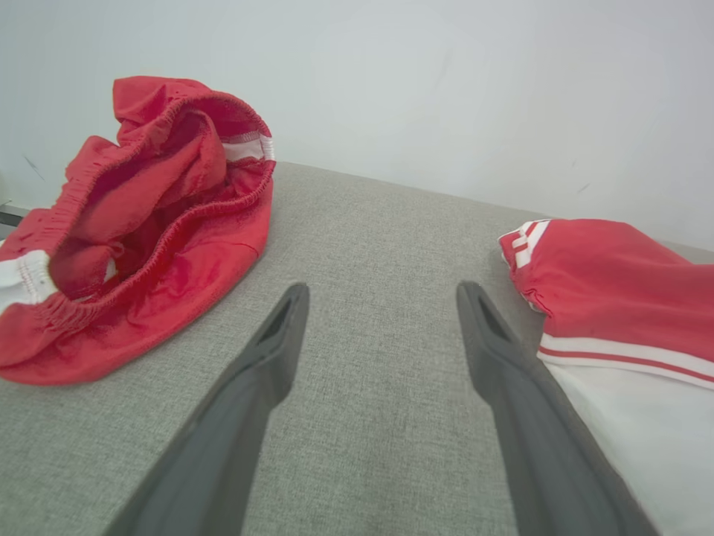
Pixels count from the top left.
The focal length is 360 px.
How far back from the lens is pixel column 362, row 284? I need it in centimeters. 27.0 cm.
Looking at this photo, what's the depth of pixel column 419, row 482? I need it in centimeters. 16.7 cm.
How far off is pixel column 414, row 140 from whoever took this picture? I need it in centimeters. 60.3 cm.
